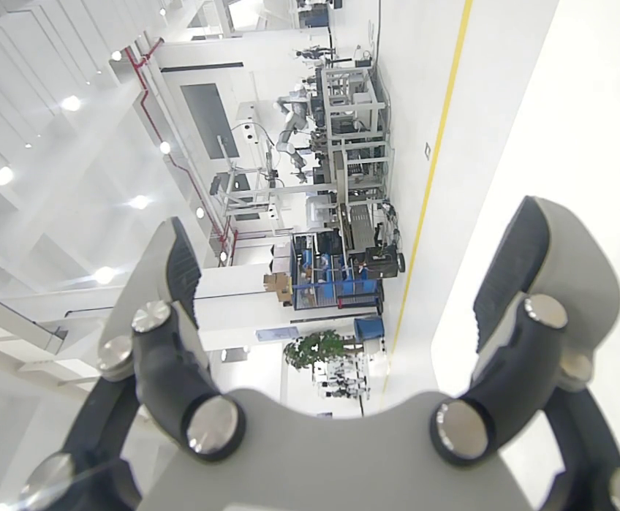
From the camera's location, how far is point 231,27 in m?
5.092

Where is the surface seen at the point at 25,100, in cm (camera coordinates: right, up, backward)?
(-260.0, 145.5, -304.3)

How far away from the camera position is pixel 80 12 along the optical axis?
3.241 meters

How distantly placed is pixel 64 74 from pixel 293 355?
5347mm

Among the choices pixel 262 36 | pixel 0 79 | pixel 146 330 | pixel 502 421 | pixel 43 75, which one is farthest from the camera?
pixel 262 36

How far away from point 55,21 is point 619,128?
450.0 cm

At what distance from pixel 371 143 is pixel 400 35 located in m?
1.245

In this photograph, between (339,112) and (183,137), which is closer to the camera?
(339,112)

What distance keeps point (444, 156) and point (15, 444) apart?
5.931 meters

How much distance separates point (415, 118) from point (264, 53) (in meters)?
3.857

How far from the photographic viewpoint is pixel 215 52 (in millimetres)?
5369

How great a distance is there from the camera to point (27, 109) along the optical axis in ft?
10.100

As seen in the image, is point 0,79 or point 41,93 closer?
point 0,79

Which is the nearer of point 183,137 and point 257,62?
point 257,62

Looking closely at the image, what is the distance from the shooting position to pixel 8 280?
4.071 metres

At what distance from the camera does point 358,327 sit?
6.048 metres

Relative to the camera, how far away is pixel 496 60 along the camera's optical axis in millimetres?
1409

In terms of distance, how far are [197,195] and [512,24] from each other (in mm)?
6376

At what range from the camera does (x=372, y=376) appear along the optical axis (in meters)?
6.649

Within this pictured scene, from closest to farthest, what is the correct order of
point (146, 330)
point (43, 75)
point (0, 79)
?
point (146, 330)
point (0, 79)
point (43, 75)

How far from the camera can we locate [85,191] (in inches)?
179.51

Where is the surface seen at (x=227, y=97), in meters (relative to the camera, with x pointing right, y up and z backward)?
(-1.552, 3.016, -5.872)

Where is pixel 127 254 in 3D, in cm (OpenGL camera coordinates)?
(-284.1, 8.5, -550.3)
